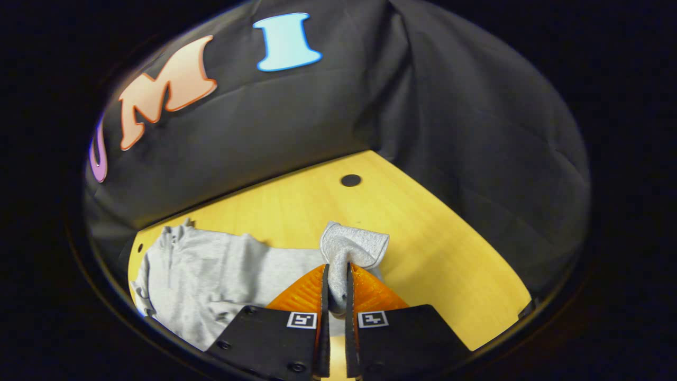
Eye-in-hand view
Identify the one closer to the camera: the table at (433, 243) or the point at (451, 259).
the point at (451, 259)

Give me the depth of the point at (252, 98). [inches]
13.3 in

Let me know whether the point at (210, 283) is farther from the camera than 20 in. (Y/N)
N

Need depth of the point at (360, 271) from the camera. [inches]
4.8 in

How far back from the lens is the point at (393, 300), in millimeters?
76 mm

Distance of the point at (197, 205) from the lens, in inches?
17.7 in

